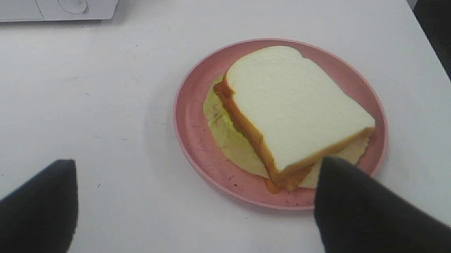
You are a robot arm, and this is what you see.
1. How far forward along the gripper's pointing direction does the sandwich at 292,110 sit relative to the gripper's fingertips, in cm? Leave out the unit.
24.0
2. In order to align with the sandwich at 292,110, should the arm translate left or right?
right
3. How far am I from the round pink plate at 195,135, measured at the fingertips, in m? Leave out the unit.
0.294
